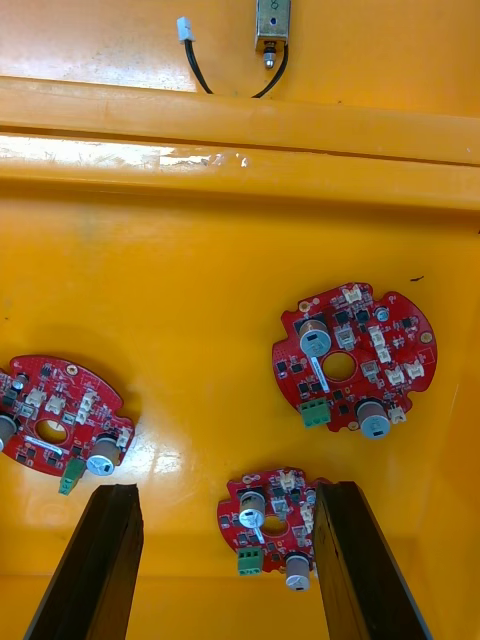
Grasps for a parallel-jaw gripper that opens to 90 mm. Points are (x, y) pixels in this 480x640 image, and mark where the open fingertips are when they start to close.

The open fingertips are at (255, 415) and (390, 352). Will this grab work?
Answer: No

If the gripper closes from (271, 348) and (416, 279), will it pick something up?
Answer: Yes

